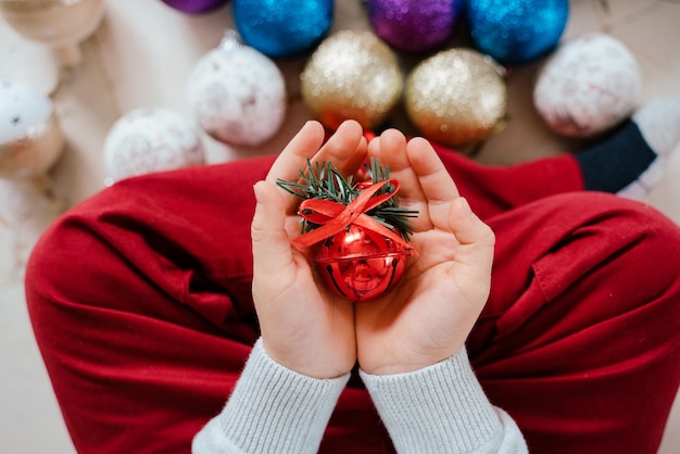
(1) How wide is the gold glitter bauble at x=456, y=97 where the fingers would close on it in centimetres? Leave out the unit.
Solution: 7.7
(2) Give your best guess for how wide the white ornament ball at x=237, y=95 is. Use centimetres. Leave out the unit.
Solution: 8.2
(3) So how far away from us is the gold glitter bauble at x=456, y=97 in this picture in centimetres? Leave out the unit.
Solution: 68.3
